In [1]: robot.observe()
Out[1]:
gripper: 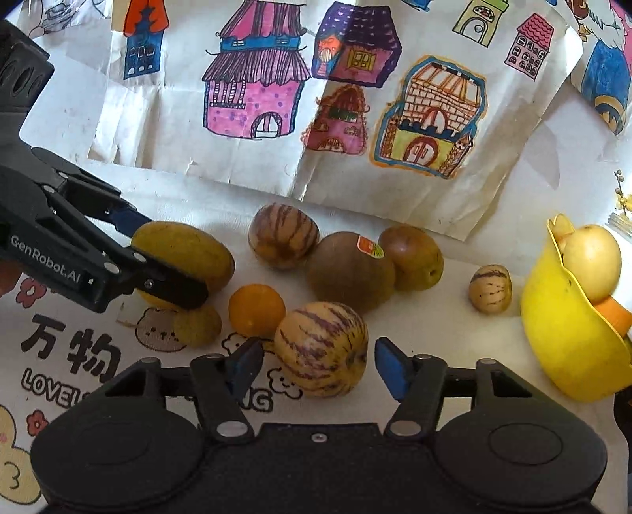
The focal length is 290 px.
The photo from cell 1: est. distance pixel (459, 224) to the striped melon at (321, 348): 21.4cm
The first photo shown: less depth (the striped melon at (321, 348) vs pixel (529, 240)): the striped melon at (321, 348)
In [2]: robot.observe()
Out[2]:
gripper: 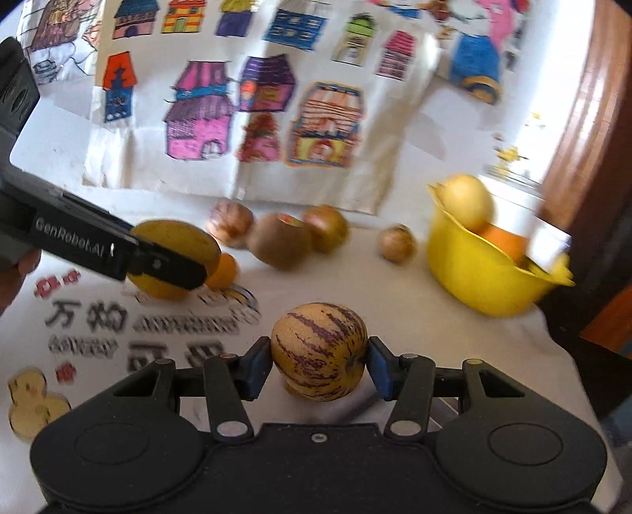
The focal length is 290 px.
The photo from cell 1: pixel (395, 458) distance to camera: 4.7cm
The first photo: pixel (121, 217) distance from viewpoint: 16.4cm
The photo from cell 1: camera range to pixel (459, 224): 27.5cm
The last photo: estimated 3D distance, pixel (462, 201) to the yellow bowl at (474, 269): 7.3cm
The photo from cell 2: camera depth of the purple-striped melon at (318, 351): 12.2cm
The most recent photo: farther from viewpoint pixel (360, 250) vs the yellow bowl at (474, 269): pixel (360, 250)
